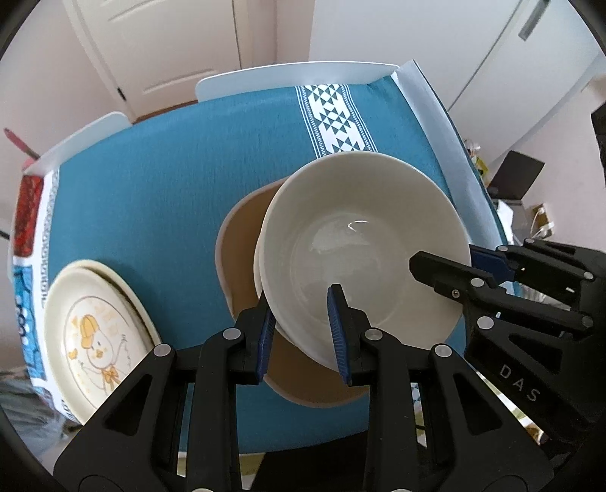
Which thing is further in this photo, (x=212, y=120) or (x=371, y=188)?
(x=212, y=120)

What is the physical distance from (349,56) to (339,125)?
26.5 centimetres

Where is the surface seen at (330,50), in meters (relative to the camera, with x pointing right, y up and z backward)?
(0.049, 0.328, -0.314)

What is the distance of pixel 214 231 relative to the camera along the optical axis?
0.167 metres

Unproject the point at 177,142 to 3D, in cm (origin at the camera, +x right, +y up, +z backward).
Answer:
(-11.9, 8.9, -18.6)

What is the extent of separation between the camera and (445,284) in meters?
0.107

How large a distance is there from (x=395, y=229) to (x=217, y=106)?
203 mm

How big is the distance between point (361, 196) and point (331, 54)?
1.161ft

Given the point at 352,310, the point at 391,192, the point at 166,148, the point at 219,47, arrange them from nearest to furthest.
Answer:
the point at 352,310 < the point at 391,192 < the point at 166,148 < the point at 219,47

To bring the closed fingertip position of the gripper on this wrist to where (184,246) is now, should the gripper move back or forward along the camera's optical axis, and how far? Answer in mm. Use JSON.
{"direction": "forward", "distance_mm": 31}

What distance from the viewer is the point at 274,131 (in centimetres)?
19.5

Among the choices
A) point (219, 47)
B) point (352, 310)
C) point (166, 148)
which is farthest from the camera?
point (219, 47)

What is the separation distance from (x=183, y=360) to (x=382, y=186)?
0.134 metres

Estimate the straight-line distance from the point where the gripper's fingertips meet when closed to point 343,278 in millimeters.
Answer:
30

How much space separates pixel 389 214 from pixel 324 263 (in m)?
0.054

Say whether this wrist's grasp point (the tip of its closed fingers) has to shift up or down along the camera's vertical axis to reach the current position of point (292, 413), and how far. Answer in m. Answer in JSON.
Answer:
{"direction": "down", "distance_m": 0.093}

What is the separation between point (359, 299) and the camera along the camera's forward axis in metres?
0.143

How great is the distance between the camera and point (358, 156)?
0.119 meters

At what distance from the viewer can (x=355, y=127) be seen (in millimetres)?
203

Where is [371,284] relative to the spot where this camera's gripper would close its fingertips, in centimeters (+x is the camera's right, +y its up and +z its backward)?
(4.5, 0.3, -1.5)

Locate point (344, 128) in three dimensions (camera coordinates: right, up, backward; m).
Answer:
(0.040, 0.102, -0.201)

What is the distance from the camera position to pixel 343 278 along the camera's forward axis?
0.470ft

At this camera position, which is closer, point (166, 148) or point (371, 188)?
point (371, 188)

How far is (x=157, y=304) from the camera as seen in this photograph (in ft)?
0.484

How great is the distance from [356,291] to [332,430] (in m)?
0.113

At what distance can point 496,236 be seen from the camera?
0.162 meters

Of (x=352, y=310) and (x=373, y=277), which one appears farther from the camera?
(x=373, y=277)
